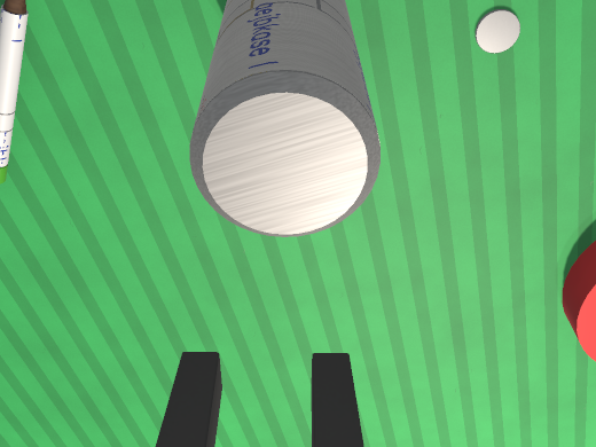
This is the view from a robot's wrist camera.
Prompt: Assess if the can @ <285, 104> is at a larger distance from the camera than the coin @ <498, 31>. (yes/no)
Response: No.

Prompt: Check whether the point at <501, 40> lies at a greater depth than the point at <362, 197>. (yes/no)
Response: Yes.

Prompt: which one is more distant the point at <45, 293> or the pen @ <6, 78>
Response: The point at <45, 293>.

